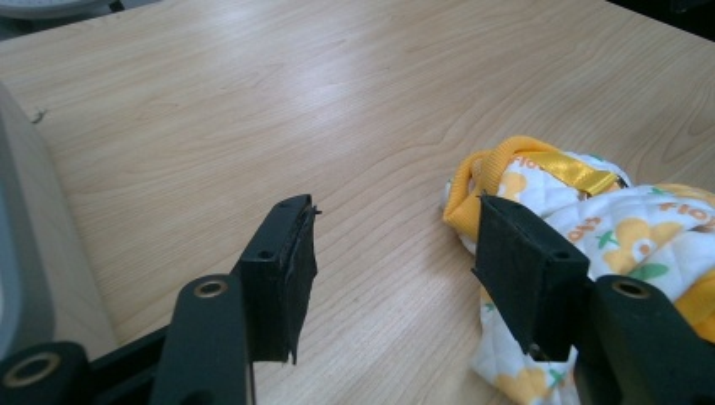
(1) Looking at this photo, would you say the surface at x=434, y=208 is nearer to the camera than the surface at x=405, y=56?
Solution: yes
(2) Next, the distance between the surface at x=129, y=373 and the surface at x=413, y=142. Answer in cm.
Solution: about 23.7 centimeters
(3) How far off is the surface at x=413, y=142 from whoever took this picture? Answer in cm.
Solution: about 27.3 centimeters
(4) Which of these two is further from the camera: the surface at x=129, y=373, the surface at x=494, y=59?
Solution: the surface at x=494, y=59
